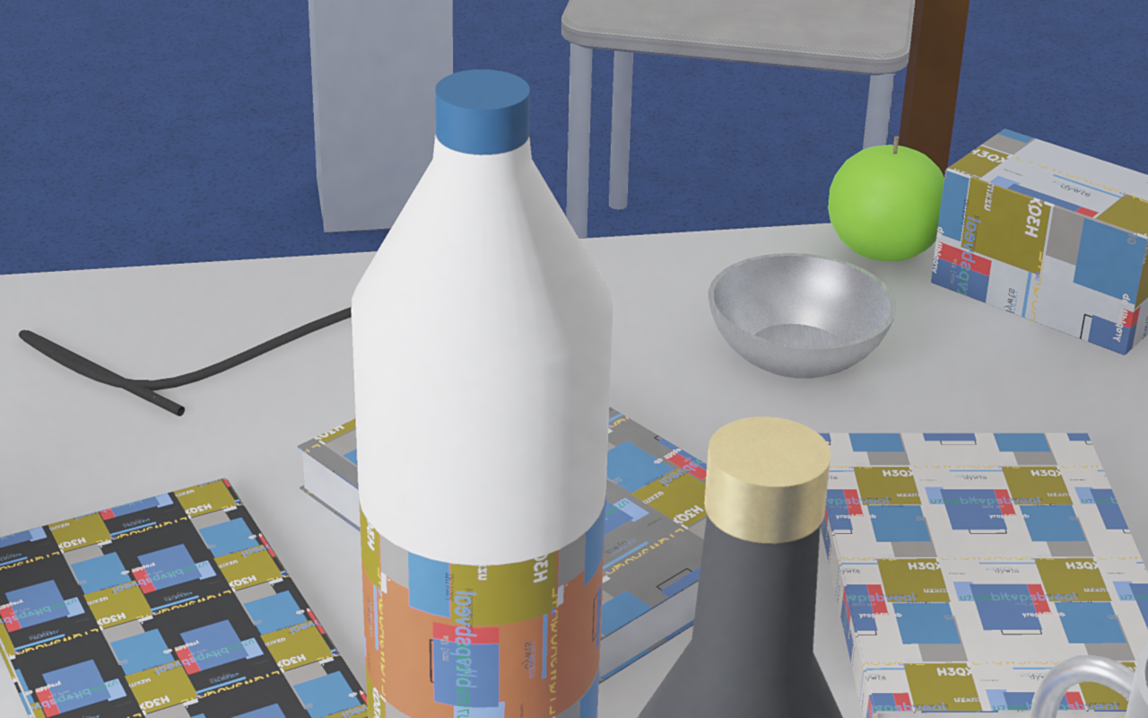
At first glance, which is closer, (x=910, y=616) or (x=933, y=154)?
(x=910, y=616)

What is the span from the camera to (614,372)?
3.603 feet

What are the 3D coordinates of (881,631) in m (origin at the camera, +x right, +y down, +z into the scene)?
(0.132, 0.117, 0.895)

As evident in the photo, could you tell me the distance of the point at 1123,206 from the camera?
111.3 cm

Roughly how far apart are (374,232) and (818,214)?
67.5 centimetres

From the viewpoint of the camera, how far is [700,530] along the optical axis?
0.941 m

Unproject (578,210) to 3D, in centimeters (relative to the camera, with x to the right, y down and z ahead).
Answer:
(0.7, -19.6, 275.6)

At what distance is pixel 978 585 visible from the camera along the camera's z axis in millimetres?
924

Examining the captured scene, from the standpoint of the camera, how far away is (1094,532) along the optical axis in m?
0.959

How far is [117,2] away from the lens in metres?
3.809

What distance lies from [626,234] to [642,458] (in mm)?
2136

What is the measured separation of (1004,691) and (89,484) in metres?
0.441

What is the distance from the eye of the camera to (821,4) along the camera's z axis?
2692 mm

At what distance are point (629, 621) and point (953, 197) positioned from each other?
14.99 inches

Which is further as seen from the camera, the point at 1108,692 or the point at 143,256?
the point at 143,256

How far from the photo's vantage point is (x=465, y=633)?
72.3 centimetres

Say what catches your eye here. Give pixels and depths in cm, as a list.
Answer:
- bowl (801, 312): 113.9 cm

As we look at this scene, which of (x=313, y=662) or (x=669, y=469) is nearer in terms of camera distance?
(x=313, y=662)
